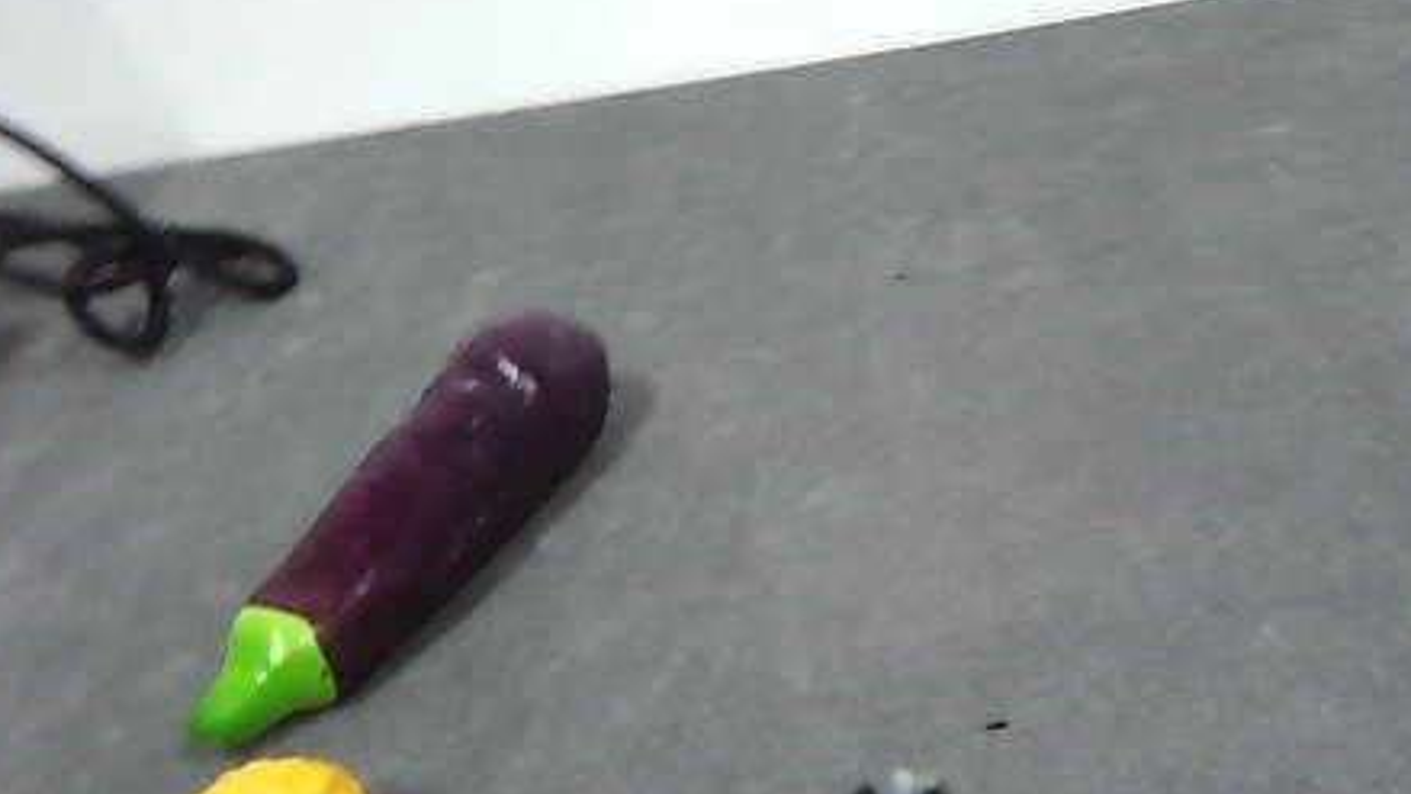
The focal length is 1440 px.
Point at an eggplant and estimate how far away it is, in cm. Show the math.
Pixel: (503, 429)
Opposite edges: (342, 489), (458, 590)
Apparent span = √((458 − 342)² + (590 − 489)²) = 154 px
Physical span ≈ 3.8 cm
Distance = focal length × physical span / apparent span = 1440 × 3.8 / 154 = 35.5 cm
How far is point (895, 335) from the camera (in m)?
0.475
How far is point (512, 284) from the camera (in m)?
0.550
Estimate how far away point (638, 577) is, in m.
0.378
